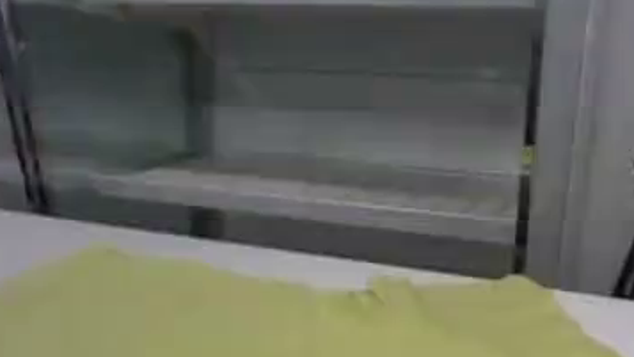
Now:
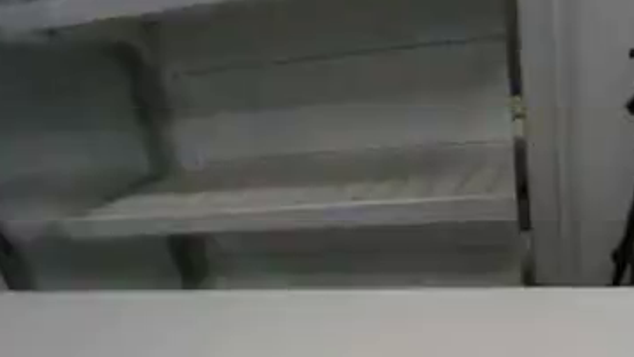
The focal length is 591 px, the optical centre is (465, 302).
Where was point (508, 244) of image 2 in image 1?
[503, 269]
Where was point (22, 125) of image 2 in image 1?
[79, 85]
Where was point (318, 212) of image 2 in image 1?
[334, 208]
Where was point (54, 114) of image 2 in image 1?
[109, 81]
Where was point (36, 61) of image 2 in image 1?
[104, 31]
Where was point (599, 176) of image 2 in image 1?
[603, 226]
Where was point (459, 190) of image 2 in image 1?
[466, 211]
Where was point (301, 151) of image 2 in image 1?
[329, 155]
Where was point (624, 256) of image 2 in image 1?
hidden
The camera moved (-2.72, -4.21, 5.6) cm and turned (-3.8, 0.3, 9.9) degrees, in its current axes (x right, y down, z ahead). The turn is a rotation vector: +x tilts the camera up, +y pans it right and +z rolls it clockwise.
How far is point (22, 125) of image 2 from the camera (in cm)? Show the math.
Match in image 1: (79, 85)
Lens distortion: too large to triangulate
Depth ≈ 108.3 cm
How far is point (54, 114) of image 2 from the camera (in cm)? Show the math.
Match in image 1: (109, 81)
Lens distortion: small
With the camera's turn undone = (109, 81) rotated by (3.8, -0.3, -9.9) degrees = (59, 102)
Parallax in y = 102 - 114 = -12 px
Pixels from centre = 102 - 302 = -200 px
Depth = (focal length * move down - pixels from centre * move ahead) / parallax = (591 * (-4.21) - (-200) * 5.6) / (-12) = (-2488.11 - (-1120)) / (-12) = -1368.11 / (-12) = 114.0 cm
